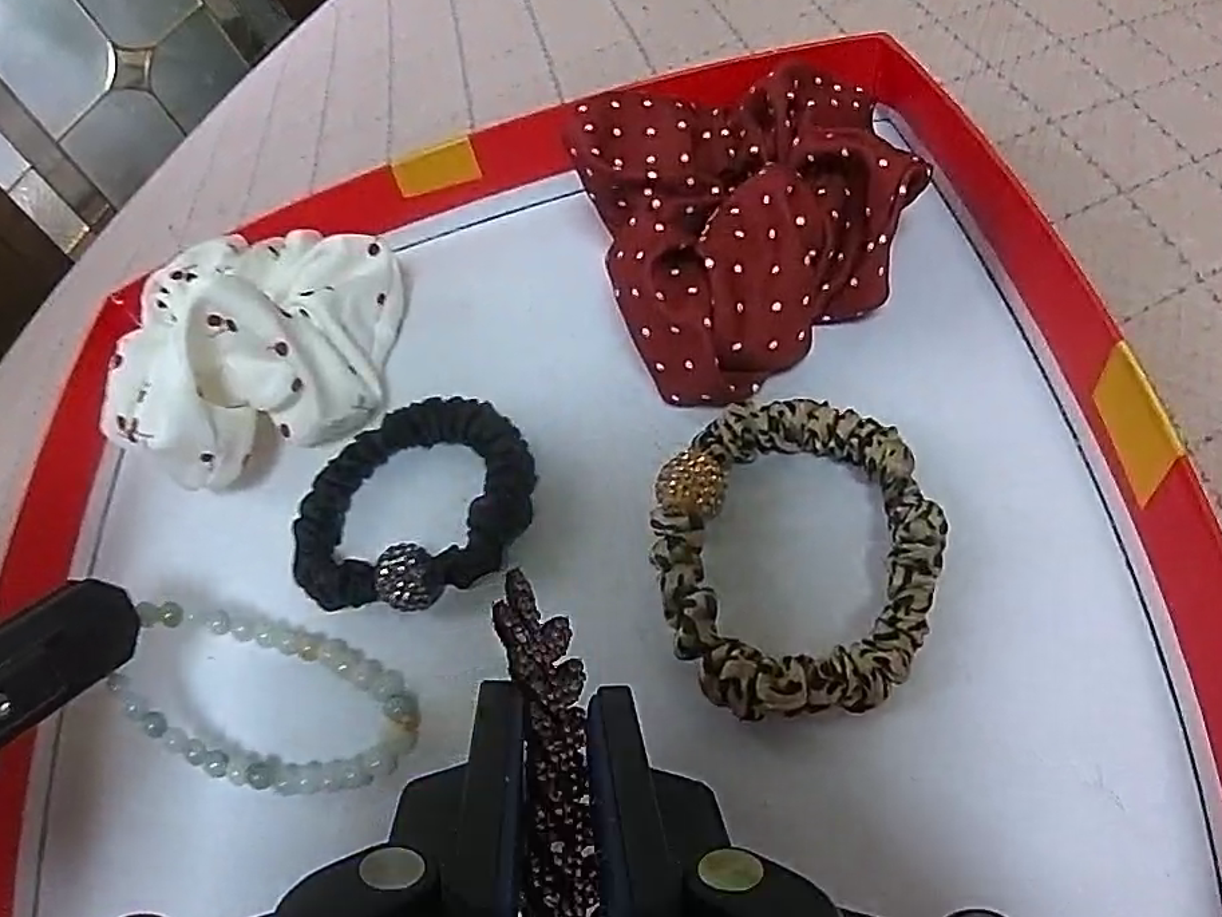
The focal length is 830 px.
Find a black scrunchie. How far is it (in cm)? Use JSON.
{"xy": [404, 576], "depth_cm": 16.0}
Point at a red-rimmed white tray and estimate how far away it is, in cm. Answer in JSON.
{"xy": [1080, 763], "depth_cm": 10.8}
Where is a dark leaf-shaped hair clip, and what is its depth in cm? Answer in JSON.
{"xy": [560, 902], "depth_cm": 9.9}
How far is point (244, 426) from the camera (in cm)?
18.7
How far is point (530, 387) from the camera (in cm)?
19.0
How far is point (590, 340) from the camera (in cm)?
19.2
